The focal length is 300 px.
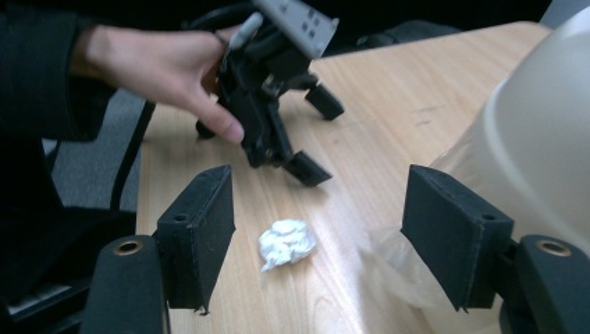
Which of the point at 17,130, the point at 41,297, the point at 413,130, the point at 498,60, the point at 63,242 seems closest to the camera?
the point at 17,130

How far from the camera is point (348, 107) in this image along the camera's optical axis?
0.352 meters

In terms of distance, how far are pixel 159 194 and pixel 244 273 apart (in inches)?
4.51

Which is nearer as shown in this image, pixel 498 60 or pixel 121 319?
pixel 121 319

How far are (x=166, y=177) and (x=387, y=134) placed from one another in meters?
0.227

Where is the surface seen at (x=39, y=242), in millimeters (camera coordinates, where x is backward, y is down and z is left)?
(-265, 67, 225)

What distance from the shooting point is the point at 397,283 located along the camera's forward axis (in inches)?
8.38

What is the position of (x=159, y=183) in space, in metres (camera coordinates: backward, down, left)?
(-0.286, 0.016, 0.128)

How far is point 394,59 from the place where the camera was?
41.9 centimetres

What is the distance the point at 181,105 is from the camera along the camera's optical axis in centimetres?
22.3

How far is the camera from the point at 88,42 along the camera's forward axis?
0.660ft

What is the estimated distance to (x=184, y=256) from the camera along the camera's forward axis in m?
0.067

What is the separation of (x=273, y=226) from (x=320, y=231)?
43mm

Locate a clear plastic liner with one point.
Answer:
(397, 260)

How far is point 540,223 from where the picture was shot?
0.096 m

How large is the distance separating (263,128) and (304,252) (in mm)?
95

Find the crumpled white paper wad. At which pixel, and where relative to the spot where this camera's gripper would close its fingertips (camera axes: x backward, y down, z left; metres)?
[285, 244], offset (-0.107, 0.050, 0.015)

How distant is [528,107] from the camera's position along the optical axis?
103mm

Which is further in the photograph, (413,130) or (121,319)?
(413,130)
